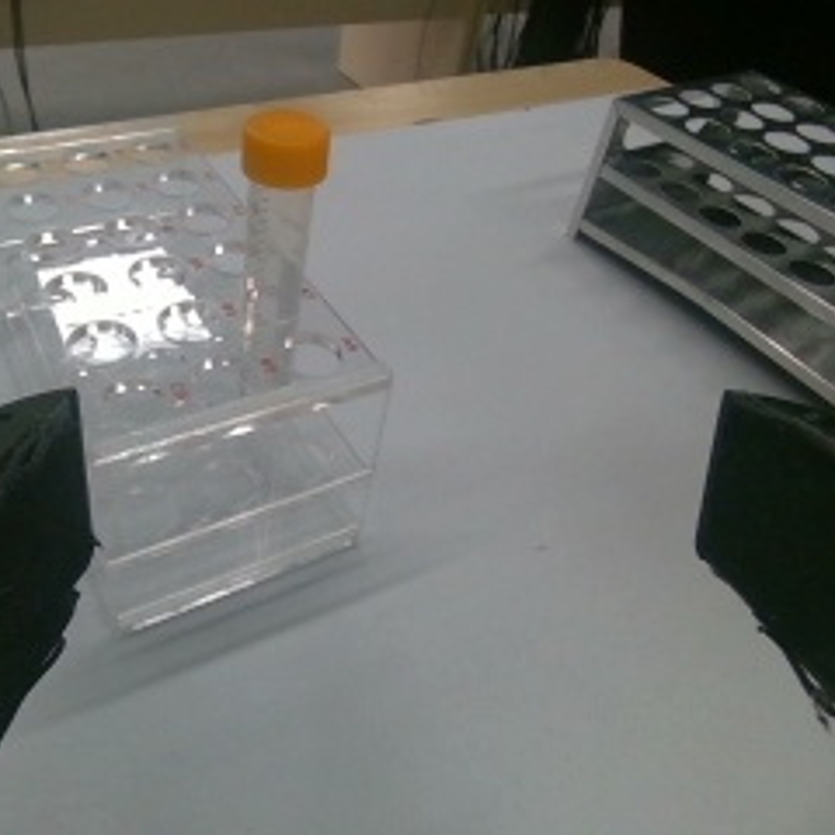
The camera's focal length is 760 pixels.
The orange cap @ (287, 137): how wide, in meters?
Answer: 0.019 meters
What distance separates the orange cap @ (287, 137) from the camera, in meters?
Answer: 0.174 meters
